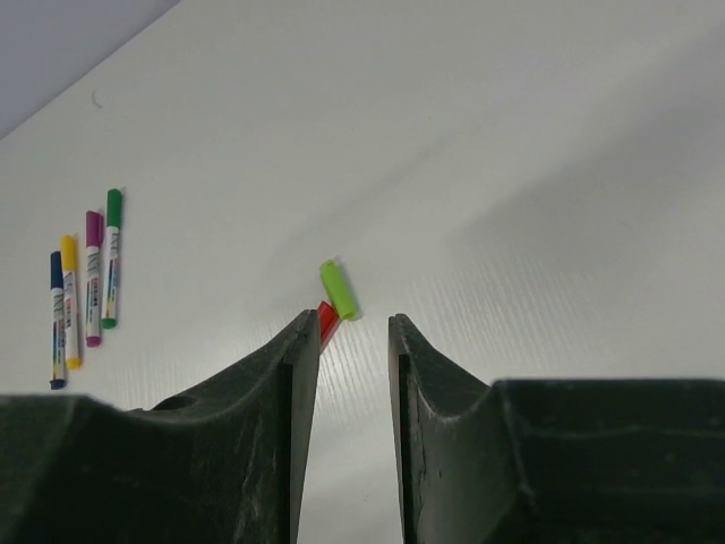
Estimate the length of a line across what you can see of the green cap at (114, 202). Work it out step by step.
Actual span ≈ 3.7 cm
Opposite edges: (114, 189), (114, 226)
Apparent span = 226 - 189 = 37 px
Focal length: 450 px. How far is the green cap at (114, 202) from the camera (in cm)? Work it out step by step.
Distance from the camera = focal length × actual span / apparent span = 450 × 3.7 / 37 = 45.0 cm
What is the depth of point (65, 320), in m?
0.413
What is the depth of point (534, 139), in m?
0.280
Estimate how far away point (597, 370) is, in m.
0.230
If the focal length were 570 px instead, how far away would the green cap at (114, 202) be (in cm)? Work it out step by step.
Distance from the camera = focal length × actual span / apparent span = 570 × 3.7 / 37 = 57.0 cm
